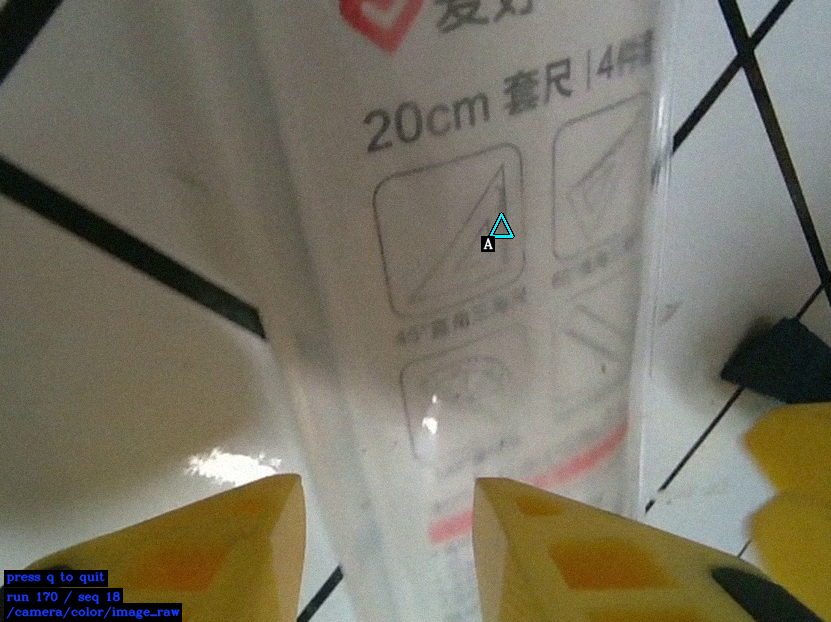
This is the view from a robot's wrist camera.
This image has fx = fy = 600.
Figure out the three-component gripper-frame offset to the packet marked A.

Go 0.8 inches to the right, 1.4 inches up and 1.3 inches forward.

